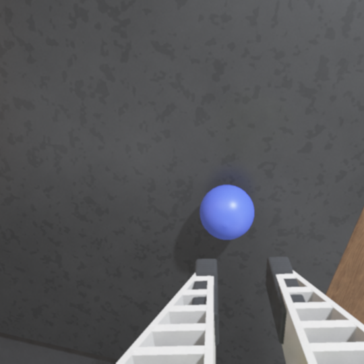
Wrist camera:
In the direction the gripper is pointing, how far off is the ball in inches?
About 2.7 inches
